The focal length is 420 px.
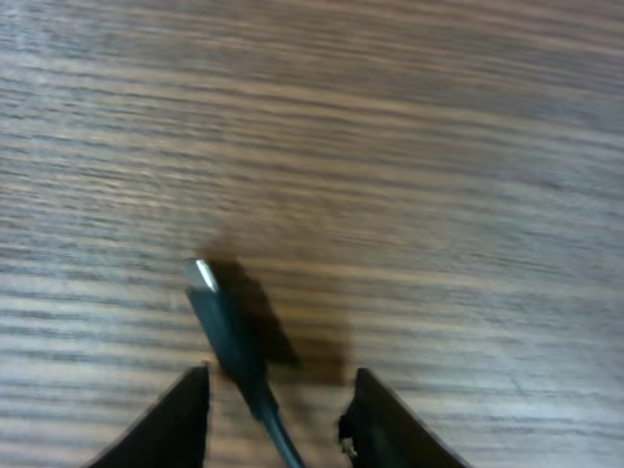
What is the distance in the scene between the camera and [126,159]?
8.4 centimetres

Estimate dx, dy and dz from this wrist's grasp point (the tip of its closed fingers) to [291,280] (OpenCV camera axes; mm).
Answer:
(3, -24, 0)

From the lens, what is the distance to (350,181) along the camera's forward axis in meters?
0.088

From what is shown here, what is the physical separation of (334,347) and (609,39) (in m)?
0.083

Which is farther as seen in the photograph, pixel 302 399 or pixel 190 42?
pixel 302 399

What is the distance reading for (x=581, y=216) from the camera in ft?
0.306

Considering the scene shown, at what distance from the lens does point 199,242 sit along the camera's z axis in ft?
0.296

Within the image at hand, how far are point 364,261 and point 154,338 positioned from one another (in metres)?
0.052

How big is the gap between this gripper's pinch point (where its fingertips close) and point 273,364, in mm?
7

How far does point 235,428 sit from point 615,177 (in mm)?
103

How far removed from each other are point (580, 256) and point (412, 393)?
49 millimetres

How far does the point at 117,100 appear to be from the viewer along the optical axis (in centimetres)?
8.0

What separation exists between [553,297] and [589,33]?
5.5cm

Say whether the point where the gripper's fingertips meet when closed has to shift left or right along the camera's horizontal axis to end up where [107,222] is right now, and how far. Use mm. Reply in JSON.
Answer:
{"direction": "left", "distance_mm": 37}

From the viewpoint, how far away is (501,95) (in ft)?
0.278

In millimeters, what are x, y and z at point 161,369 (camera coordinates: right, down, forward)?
(-36, 33, 99)

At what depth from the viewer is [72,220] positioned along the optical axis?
0.285 feet

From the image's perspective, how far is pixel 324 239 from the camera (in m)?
0.092

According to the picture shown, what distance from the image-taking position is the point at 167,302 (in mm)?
94

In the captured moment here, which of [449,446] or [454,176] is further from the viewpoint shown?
[449,446]

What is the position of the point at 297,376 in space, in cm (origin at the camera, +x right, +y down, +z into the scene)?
(-0.4, 3.4, 10.2)

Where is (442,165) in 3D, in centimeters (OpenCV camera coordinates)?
(2.7, -1.4, 8.8)

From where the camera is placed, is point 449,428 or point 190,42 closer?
point 190,42

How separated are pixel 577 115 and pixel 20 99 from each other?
0.364ft

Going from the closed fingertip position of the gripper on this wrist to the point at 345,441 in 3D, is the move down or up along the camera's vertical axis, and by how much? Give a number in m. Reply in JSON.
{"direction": "down", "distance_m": 0.018}
